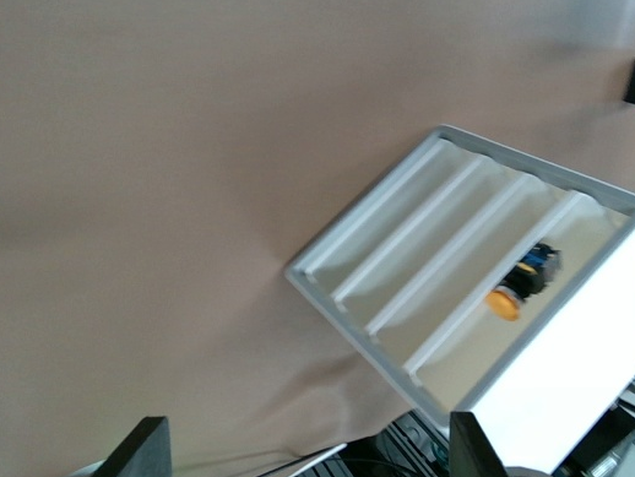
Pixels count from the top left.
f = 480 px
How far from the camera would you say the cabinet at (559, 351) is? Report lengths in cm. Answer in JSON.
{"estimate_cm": 43.0}
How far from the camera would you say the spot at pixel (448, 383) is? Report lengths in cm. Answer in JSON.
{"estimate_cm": 42.6}
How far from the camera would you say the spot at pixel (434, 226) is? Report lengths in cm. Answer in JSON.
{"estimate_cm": 54.0}
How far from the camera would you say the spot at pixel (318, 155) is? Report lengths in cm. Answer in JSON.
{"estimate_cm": 54.4}
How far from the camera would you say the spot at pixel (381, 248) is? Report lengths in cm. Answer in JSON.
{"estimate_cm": 54.5}
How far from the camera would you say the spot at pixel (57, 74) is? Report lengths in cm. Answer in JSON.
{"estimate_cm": 38.3}
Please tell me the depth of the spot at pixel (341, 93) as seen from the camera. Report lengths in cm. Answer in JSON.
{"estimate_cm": 52.2}
